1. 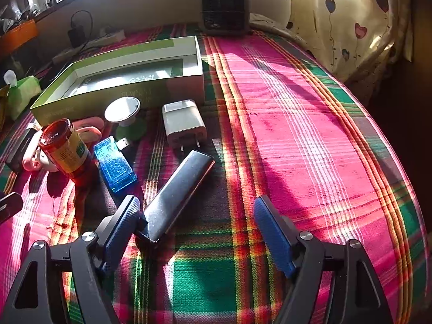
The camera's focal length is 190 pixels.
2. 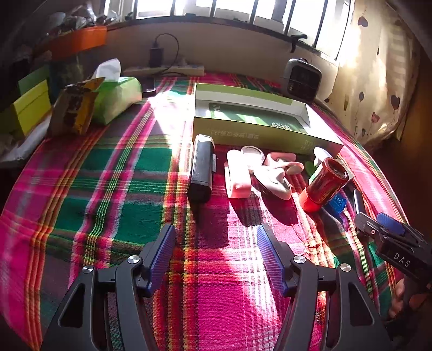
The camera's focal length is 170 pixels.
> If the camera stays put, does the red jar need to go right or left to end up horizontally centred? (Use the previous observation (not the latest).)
right
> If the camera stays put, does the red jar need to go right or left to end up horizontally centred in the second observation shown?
left
